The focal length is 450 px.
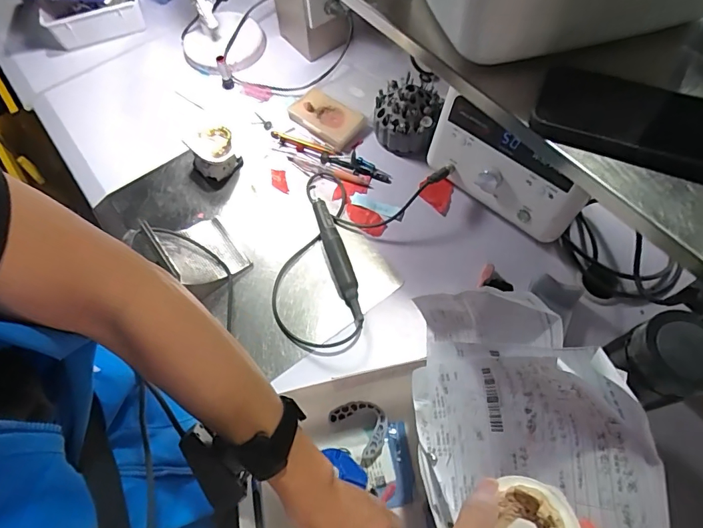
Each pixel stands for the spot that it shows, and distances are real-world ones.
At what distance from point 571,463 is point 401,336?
29.9 cm

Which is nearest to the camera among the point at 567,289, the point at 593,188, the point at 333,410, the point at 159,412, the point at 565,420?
the point at 565,420

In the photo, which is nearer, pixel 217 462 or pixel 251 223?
pixel 217 462

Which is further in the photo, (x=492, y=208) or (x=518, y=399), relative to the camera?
(x=492, y=208)

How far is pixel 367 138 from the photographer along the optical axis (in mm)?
732

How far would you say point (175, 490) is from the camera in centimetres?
42.6

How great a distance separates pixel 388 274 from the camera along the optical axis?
63.2 centimetres

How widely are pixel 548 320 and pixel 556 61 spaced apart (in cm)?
25.6

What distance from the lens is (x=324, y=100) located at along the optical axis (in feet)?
2.47

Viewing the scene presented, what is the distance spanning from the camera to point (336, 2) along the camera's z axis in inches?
28.26

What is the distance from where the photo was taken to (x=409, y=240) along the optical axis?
64.9 centimetres

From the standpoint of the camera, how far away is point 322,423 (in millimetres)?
511

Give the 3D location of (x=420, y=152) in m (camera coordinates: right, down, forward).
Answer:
(0.107, -0.173, 0.705)

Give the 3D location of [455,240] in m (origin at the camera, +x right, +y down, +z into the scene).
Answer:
(0.147, -0.034, 0.641)

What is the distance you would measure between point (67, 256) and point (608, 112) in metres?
0.42

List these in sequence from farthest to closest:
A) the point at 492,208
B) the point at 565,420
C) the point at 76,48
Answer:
the point at 76,48 → the point at 492,208 → the point at 565,420

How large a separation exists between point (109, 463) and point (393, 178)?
1.682ft

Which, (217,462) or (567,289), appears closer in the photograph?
(217,462)

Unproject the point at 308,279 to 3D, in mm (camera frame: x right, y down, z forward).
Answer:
(-60, 21, 616)

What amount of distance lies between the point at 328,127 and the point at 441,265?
0.30 m

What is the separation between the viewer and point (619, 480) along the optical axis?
270 millimetres

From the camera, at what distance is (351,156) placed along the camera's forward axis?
0.72 meters

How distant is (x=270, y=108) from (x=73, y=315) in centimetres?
57.9
